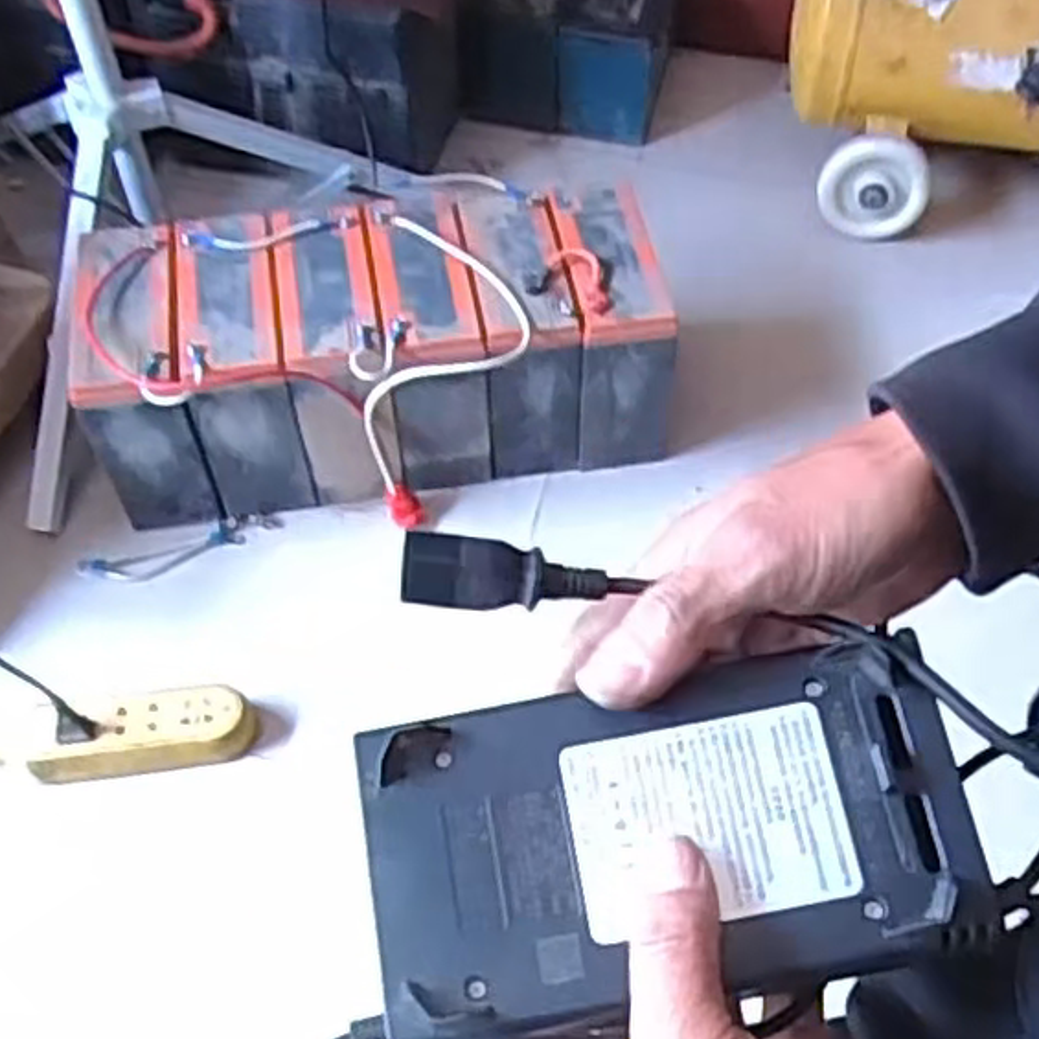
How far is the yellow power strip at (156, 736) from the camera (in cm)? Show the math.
Opposite edges: (26, 755), (259, 723)
Real size ≈ 17.5 cm
Size in pixels = √((259 − 26)² + (755 − 723)²) = 235 px
Focal length ≈ 1150 px
Depth = focal length × real size ÷ size in pixels = 1150 × 17.5 ÷ 235 = 85.6 cm
